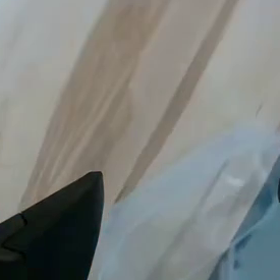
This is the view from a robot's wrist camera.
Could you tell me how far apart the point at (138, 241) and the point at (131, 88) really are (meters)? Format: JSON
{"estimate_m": 0.154}
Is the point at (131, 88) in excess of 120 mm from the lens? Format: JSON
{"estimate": true}
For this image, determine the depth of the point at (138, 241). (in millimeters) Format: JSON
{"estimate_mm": 334}
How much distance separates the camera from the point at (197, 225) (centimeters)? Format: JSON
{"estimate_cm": 34.6}
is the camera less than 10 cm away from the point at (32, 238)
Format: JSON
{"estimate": true}
